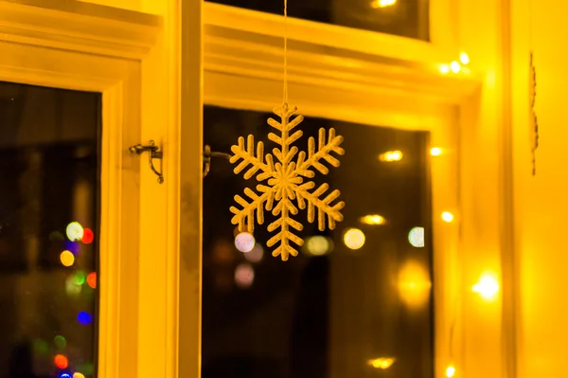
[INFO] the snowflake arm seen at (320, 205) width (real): 3.5 centimeters.
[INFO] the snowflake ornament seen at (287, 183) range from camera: 81.3 centimeters.
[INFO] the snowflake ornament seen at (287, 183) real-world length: 13.0 centimeters.
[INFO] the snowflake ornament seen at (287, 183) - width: 9.0 centimeters.
